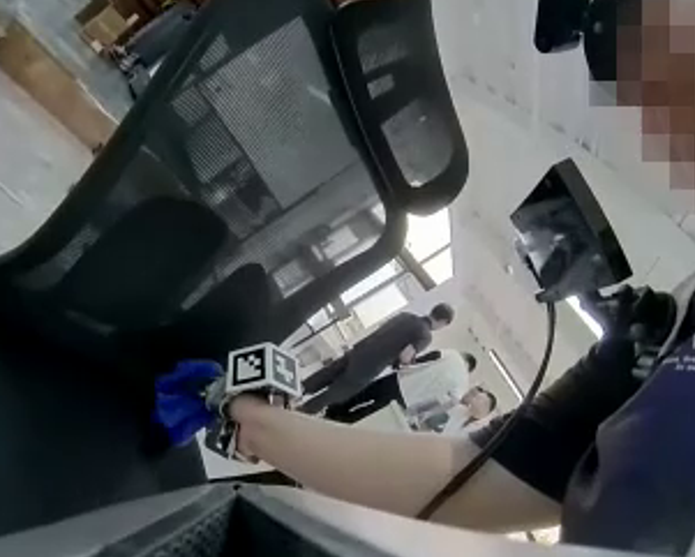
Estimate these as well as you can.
Can you tell me whether the surface at (51, 15) or the surface at (61, 88) is closer to the camera?
A) the surface at (51, 15)
B) the surface at (61, 88)
Answer: B
farther from camera: the surface at (63, 162) than the surface at (215, 403)?
A) Yes
B) No
Answer: A
Depth estimate for the surface at (481, 119), please.
A) 7.6ft
B) 10.9ft
Answer: B
